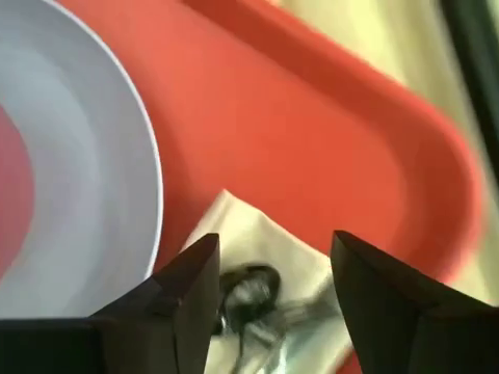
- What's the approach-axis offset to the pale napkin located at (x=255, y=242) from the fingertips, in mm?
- That'd be 69 mm.
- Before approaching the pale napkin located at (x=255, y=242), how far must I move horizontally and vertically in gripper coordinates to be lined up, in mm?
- You'd move 4 mm left and 38 mm down.
